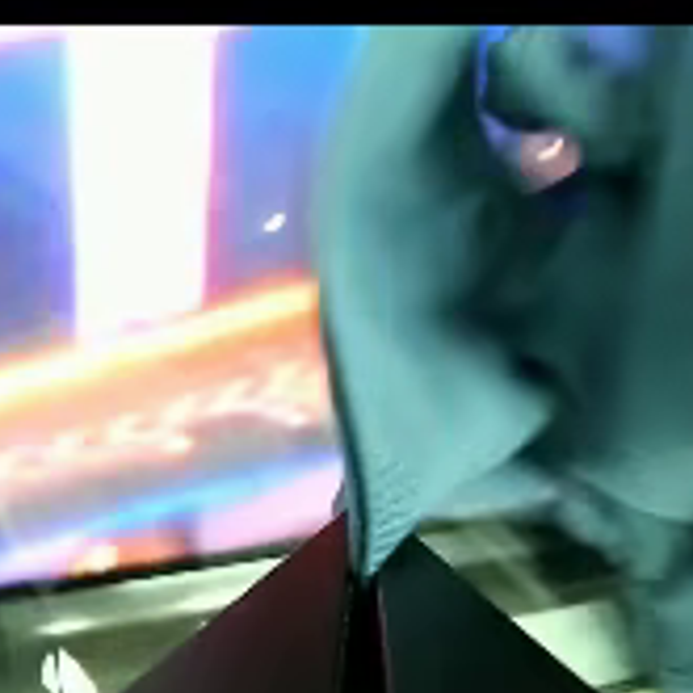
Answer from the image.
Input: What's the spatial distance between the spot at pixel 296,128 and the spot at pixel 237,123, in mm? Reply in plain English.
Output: I get 13 mm.
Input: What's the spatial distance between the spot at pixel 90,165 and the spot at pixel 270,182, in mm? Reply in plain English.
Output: I get 38 mm.
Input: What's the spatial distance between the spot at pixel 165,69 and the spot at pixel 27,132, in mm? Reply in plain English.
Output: I get 30 mm.
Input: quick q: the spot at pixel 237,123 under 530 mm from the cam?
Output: yes
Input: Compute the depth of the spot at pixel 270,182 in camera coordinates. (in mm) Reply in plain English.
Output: It's about 220 mm away.
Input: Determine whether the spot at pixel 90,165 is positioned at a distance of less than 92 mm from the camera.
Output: no
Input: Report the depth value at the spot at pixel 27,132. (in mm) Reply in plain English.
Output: Somewhere near 197 mm.
